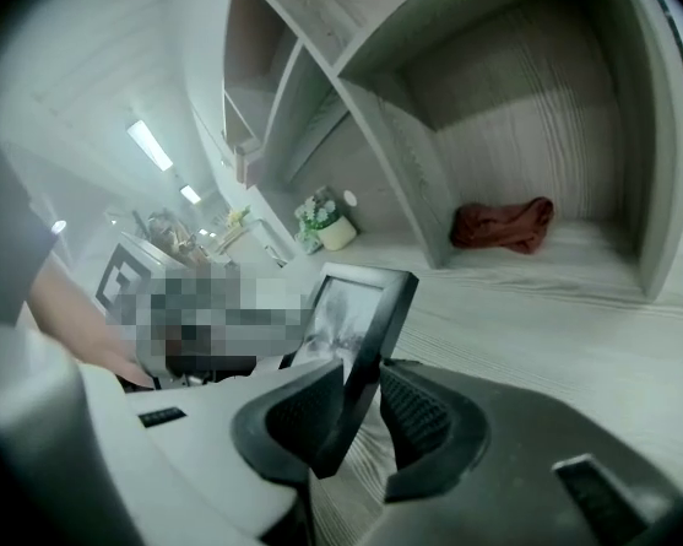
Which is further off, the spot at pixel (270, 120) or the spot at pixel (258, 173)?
the spot at pixel (258, 173)
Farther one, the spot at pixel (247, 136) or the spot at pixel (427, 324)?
the spot at pixel (247, 136)
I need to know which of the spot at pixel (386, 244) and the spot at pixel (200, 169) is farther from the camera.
the spot at pixel (200, 169)
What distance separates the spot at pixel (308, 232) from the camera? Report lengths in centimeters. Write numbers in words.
sixty centimetres
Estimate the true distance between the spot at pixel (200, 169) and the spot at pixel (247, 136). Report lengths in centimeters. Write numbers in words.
three hundred four centimetres
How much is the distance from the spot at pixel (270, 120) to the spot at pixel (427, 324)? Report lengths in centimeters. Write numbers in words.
forty-two centimetres
